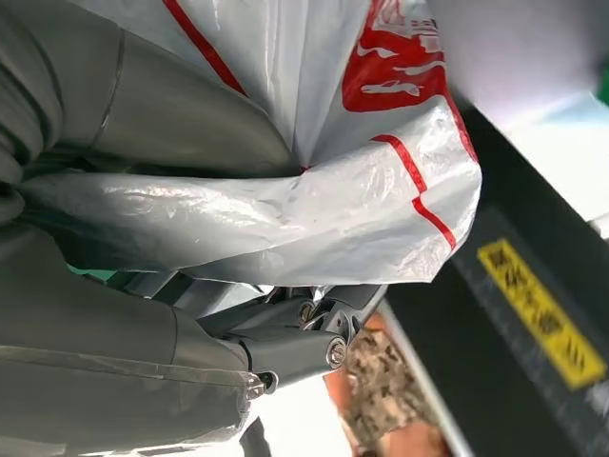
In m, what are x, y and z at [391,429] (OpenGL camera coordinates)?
(0.218, -0.504, -1.013)

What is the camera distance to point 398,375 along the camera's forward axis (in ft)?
3.477

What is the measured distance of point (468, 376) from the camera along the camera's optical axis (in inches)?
8.60

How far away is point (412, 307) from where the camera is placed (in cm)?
24.5

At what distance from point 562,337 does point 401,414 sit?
902mm

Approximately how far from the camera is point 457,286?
9.77 inches

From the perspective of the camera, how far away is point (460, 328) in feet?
0.765

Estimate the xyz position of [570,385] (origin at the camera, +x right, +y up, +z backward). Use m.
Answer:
(0.137, -0.081, -0.207)

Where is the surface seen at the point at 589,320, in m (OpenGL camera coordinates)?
(0.158, -0.051, -0.223)

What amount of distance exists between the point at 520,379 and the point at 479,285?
5.7 centimetres

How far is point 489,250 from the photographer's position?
0.846ft

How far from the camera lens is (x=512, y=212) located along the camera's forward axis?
0.270 m

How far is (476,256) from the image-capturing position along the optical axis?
257 mm

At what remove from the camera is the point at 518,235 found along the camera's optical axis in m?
0.260
